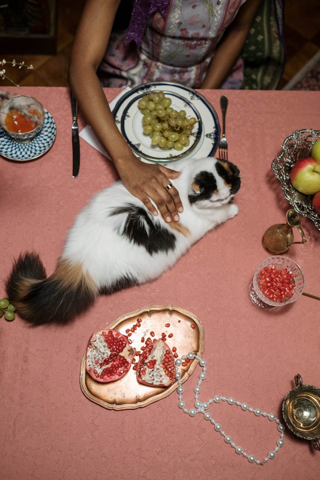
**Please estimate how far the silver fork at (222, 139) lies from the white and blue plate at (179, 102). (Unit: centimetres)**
14.0

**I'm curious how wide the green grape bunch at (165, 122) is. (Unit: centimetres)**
10.2

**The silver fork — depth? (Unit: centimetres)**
121.0

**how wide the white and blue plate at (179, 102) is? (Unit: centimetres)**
26.1

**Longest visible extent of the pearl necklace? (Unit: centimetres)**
27.4

